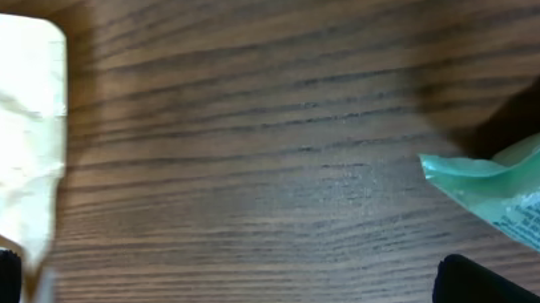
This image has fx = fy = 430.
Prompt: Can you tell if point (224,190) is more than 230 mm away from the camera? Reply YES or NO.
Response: NO

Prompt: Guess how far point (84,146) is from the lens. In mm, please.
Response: 149 mm or so.

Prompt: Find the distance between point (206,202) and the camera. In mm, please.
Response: The camera is 154 mm from point (206,202).

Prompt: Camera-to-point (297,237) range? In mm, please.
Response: 157 mm, roughly.

